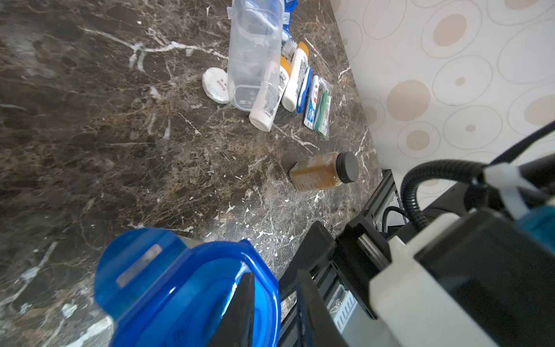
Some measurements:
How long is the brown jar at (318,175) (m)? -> It's 0.111 m long.
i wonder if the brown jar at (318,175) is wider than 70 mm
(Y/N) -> N
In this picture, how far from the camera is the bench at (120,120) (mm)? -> Roughly 200 mm from the viewpoint.
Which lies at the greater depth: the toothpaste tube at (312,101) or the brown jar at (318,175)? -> The toothpaste tube is the more distant one.
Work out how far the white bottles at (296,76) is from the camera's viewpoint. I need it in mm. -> Approximately 343 mm.
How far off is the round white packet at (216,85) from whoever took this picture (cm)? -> Estimated at 26.2 cm.
